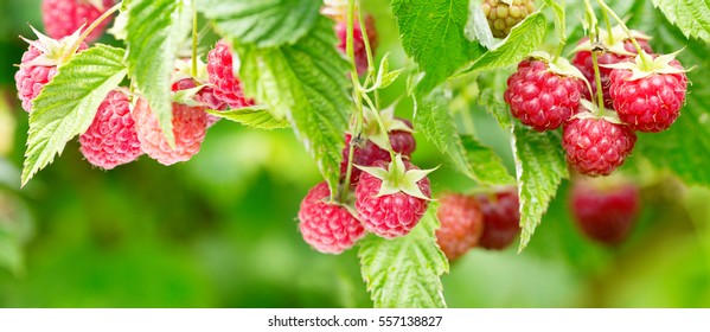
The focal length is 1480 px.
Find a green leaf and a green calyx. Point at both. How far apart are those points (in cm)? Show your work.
Green leaf: pixel (305, 93), depth ≈ 34.2 cm
Green calyx: pixel (398, 178), depth ≈ 40.0 cm
Offset in the image plane ≈ 3.1 cm
Depth offset = 40.0 - 34.2 = 5.8 cm
Distance = √(offset in the image plane² + depth offset²) = √(3.1² + 5.8²) = 6.6 cm
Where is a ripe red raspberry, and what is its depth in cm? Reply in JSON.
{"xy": [648, 97], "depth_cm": 39.1}
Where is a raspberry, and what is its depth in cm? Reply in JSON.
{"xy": [542, 95], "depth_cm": 39.4}
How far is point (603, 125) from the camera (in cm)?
39.9
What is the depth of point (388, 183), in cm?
40.0
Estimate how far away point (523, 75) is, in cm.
40.2
